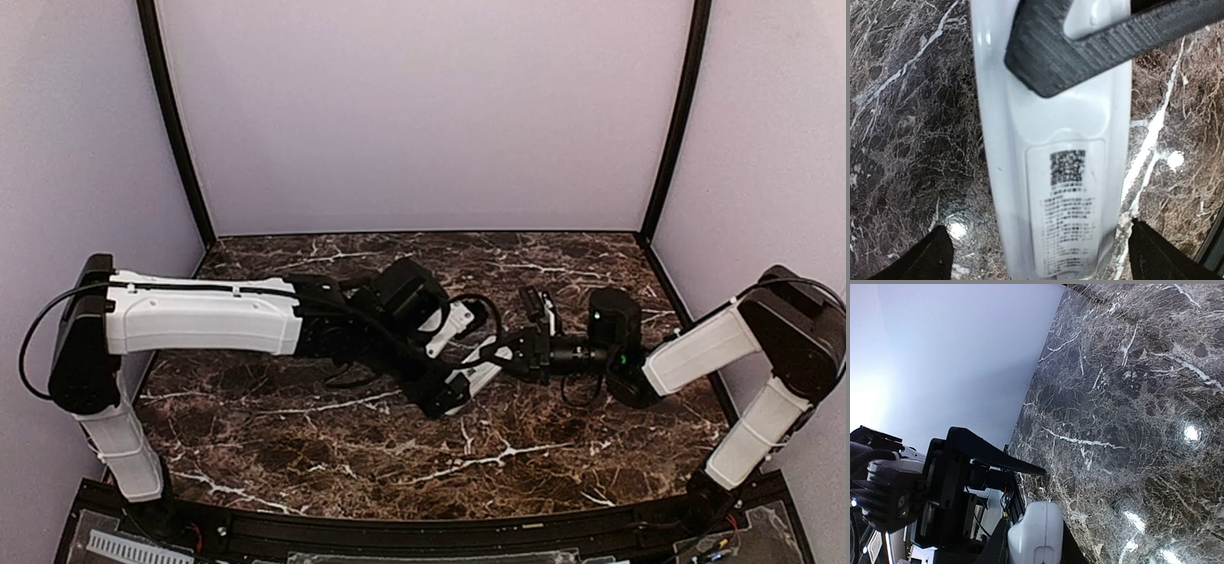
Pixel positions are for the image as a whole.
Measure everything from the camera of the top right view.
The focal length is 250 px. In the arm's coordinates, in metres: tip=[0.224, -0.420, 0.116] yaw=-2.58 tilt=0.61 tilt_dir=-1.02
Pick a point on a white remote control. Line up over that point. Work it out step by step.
White remote control: pixel (1056, 151)
Going straight down, the gripper lands at: (1041, 238)
Offset right in the picture ≈ 0.005 m
Offset up in the picture ≈ 0.036 m
Picture right, in the arm's axes = (cos(yaw), sin(yaw)) = (cos(-2.58), sin(-2.58)) = (-0.846, -0.533)
Picture up, in the arm's axes = (-sin(yaw), cos(yaw)) = (0.533, -0.846)
Move = offset right × picture right + offset up × picture up = 0.005 × (-0.846, -0.533) + 0.036 × (0.533, -0.846) = (0.015, -0.033) m
New position = tip + move = (0.224, -0.420) + (0.015, -0.033) = (0.239, -0.453) m
Length of the move = √(0.015² + (-0.033)²) = 0.036 m
Lined up before the move (within 0.02 m)? 0.036 ≥ 0.02, so no
